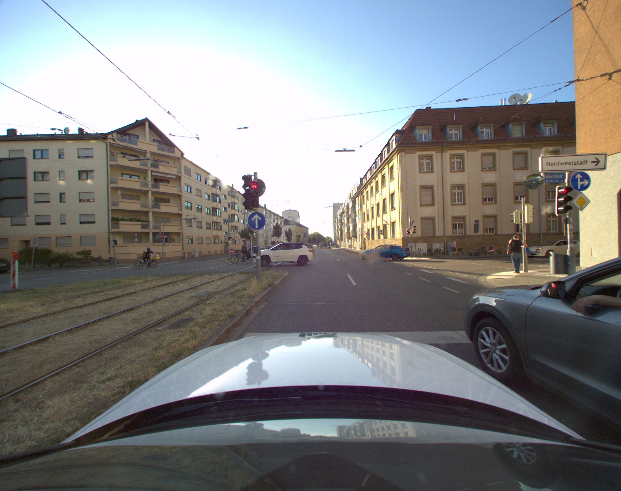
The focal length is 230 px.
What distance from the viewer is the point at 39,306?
623 centimetres

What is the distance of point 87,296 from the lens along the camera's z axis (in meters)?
7.35

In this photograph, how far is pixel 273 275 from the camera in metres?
10.4

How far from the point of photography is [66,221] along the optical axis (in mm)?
29529

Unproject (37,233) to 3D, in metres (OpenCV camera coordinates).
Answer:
(-35.24, -1.31, 29.53)

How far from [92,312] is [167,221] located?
3365 centimetres

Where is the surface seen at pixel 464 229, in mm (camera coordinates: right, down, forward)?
(16117, -1584, 25059)

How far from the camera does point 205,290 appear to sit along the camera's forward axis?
26.6 ft

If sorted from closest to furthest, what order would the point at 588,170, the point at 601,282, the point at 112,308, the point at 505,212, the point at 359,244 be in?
the point at 601,282 → the point at 112,308 → the point at 588,170 → the point at 505,212 → the point at 359,244

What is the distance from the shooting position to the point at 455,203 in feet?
81.3

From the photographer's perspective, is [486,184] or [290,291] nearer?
[290,291]

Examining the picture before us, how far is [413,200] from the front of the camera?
24.9m

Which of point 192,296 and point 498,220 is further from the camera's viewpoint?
point 498,220

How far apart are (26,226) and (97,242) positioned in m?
9.05

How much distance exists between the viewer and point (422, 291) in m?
7.32

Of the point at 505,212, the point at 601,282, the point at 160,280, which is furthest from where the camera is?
the point at 505,212

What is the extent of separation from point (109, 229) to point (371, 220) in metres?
36.2

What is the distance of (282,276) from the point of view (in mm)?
10084

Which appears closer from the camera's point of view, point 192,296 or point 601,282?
point 601,282

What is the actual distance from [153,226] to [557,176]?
125ft

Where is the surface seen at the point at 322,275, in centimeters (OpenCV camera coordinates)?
(37, 149, 1134)

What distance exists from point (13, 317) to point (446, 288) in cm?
1154

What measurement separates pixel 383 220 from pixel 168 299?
28827mm
